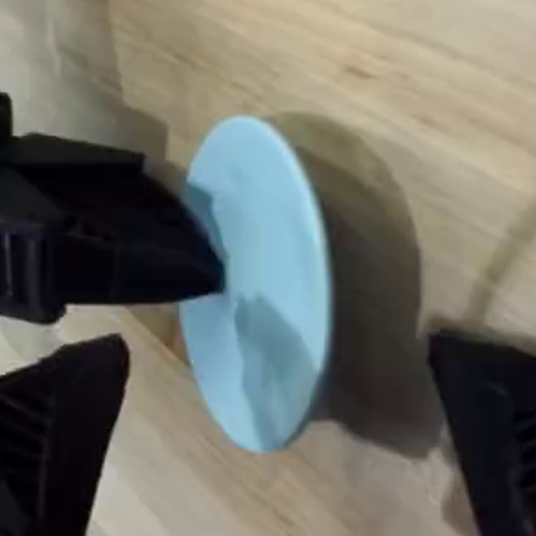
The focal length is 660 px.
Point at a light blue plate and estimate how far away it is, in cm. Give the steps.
Location: (256, 328)
Edge pixels: (252, 450), (262, 122)
Size in the image = sqrt((262 - 252)^2 + (450 - 122)^2) = 328 px
True size: about 11.0 cm
Distance = focal length * true size / size in the image = 660 * 11.0 / 328 = 22.1 cm
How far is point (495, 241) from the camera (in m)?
0.191
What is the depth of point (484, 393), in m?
0.170
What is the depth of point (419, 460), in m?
0.222
